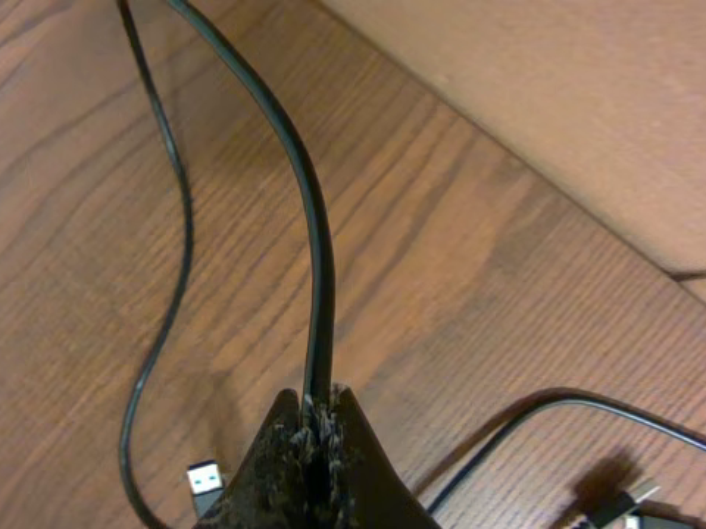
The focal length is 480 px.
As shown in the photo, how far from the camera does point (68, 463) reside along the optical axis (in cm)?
23.5

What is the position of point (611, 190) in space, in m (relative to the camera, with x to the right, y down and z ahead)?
(0.117, -0.034, 0.230)

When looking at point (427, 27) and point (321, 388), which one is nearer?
point (321, 388)

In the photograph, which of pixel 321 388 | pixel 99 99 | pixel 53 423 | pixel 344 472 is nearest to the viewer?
pixel 344 472

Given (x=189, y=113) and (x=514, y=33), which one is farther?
(x=189, y=113)

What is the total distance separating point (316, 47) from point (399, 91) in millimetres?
52

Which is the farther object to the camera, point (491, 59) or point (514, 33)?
point (491, 59)

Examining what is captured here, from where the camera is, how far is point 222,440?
0.24 m

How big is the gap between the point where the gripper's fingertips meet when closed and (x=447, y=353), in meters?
0.16

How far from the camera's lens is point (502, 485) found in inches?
9.30

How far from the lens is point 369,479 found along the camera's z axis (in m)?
0.06

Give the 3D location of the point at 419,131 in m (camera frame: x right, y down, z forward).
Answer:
(0.034, -0.070, 0.256)

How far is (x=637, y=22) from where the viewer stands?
154 mm

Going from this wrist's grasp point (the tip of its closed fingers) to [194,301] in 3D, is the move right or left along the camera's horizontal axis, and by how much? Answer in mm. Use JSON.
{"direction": "left", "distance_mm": 73}

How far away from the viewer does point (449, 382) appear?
0.24 meters

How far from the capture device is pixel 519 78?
0.21 meters

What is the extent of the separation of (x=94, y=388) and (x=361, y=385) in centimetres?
14.0

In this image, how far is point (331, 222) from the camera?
0.25 metres

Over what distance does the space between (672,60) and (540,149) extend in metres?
0.09

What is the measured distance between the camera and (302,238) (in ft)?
0.82

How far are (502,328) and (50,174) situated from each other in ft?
0.84

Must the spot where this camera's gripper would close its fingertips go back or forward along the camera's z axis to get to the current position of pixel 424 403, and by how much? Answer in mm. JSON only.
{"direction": "forward", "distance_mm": 146}

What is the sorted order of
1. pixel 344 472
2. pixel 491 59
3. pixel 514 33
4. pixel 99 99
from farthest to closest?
pixel 99 99
pixel 491 59
pixel 514 33
pixel 344 472

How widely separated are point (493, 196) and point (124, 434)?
226mm

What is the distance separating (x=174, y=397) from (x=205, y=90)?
0.550ft

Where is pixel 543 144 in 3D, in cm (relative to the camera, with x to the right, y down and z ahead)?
(9.0, -5.7, 23.8)

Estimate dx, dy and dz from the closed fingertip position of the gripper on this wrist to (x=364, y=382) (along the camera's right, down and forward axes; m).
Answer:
(0.015, 0.025, 0.147)
